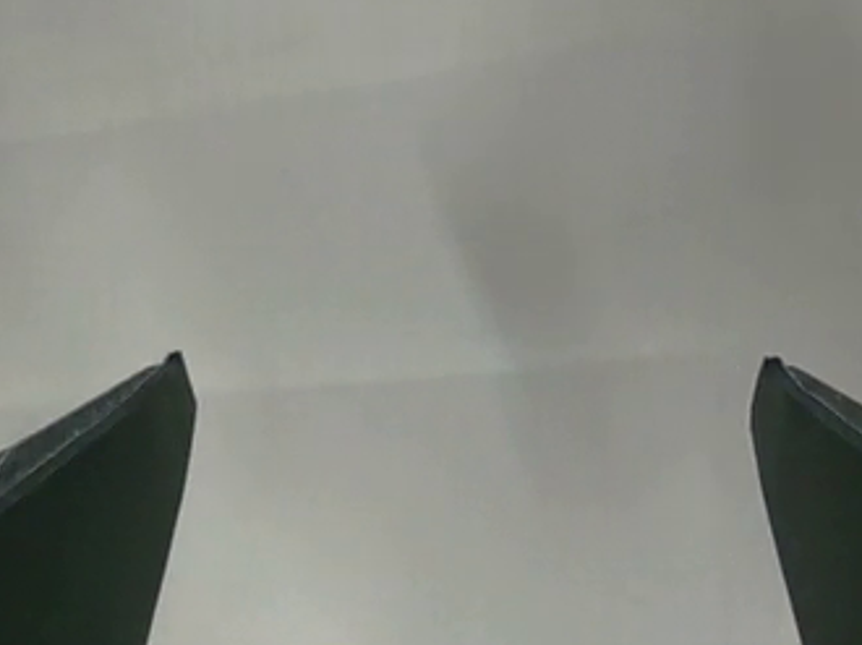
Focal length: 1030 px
Q1. The gripper must shift which way to line up with the pillow @ x=526, y=259, left or right?
A1. Right

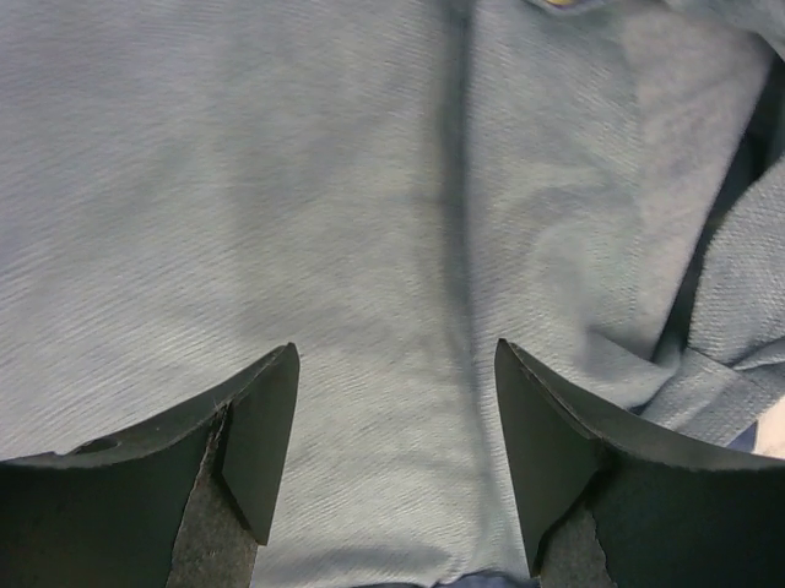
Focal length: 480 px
Q2. The gripper must shift which way to line up with the pillowcase @ x=368, y=184, left or right?
A2. Left

